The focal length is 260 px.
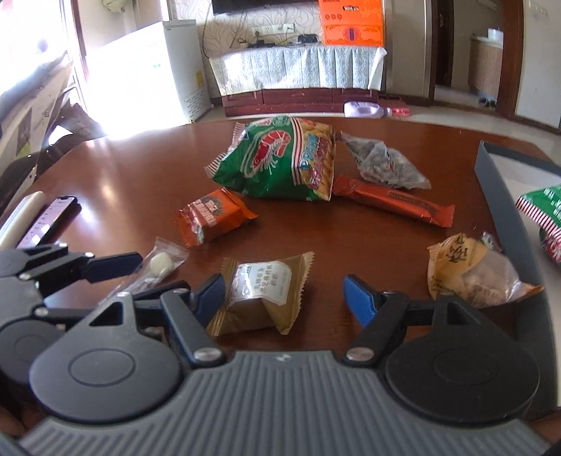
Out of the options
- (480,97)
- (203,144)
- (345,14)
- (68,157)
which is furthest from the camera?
(480,97)

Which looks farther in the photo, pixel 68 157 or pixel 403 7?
pixel 403 7

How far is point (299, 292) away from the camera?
151 millimetres

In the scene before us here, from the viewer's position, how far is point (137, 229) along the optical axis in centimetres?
25.4

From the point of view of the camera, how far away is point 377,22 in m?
1.231

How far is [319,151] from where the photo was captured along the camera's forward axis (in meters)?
0.231

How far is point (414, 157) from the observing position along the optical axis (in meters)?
0.302

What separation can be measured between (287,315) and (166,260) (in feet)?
0.379

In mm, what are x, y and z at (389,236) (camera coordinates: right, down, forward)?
(88, 17, 208)

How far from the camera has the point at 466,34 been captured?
2.090 metres

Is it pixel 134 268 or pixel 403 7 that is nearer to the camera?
pixel 134 268

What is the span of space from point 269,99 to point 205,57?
83.0 centimetres

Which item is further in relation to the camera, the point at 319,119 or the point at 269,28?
the point at 269,28

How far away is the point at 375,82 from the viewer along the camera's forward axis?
1.520 meters

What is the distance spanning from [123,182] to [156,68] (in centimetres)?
167.9

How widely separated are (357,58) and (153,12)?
197.7 centimetres

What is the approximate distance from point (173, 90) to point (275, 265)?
1.912 m

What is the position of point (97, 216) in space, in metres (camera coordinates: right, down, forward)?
(-0.250, -0.001, 0.285)

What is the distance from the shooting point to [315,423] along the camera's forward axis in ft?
0.130

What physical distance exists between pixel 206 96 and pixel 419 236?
7.618 feet

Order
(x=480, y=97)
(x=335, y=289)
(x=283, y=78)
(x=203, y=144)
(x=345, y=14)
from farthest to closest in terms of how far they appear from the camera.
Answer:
1. (x=480, y=97)
2. (x=283, y=78)
3. (x=345, y=14)
4. (x=203, y=144)
5. (x=335, y=289)

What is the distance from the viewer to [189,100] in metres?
1.818

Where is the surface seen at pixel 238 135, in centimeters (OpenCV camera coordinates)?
(-5.4, -9.4, 28.9)
